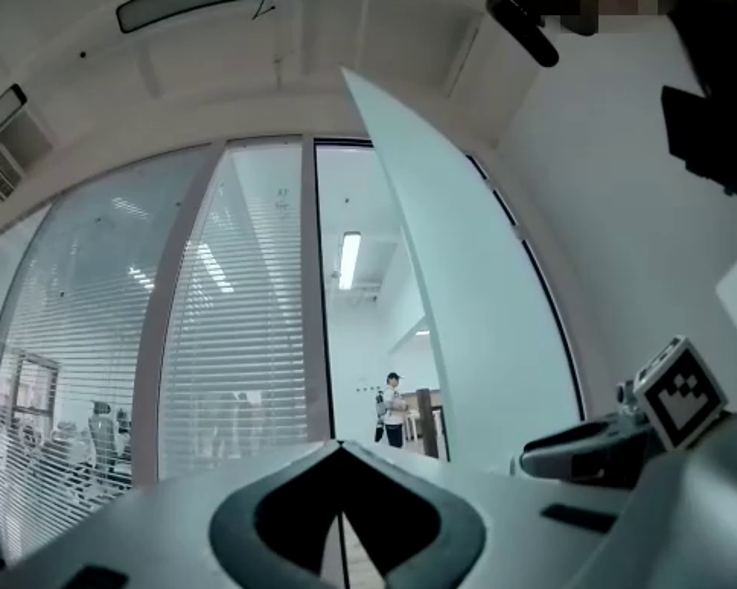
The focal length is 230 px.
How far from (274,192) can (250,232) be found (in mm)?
211

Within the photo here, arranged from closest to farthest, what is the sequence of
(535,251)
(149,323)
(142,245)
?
(149,323) < (142,245) < (535,251)

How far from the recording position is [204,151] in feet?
2.905

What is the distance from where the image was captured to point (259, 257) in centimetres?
65.0

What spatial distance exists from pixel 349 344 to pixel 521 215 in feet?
7.940

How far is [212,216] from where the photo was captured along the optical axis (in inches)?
27.53

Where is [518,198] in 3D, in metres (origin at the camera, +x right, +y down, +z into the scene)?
(0.792, -0.523, 1.098)

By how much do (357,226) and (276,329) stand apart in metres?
2.312

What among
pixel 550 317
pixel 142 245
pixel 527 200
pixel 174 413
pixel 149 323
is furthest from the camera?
pixel 527 200

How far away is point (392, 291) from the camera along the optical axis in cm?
320.4

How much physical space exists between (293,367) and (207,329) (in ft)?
0.851

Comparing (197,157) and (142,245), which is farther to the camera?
(197,157)

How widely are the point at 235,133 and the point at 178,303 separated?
3.227 ft

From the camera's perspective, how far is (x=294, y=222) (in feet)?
2.410

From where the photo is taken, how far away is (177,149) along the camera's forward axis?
2.879 feet

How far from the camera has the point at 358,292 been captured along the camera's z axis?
131.75 inches

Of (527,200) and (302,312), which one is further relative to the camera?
(527,200)

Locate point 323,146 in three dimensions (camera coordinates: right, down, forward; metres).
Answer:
(-0.207, -0.743, 1.052)

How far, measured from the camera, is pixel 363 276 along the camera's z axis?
11.296 ft

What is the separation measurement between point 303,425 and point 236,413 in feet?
0.542

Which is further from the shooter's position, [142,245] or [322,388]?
[142,245]

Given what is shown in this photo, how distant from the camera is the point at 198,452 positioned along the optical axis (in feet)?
1.216

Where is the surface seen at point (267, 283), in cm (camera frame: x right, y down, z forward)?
(-28.5, -3.5, 61.4)
